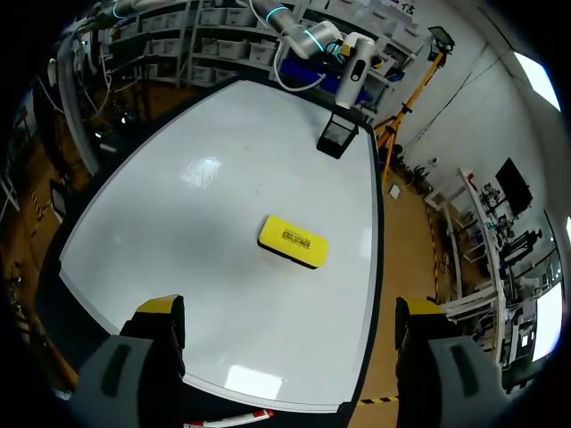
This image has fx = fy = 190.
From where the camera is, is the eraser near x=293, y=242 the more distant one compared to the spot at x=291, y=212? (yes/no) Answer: no
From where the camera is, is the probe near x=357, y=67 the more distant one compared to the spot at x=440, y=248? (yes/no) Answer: no
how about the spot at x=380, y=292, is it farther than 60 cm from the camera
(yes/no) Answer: no
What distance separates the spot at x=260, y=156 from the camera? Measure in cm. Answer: Looks like 40.0 cm.
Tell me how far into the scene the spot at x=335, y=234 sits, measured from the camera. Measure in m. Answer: Close to 0.352 m.
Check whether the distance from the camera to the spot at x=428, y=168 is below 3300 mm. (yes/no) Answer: yes
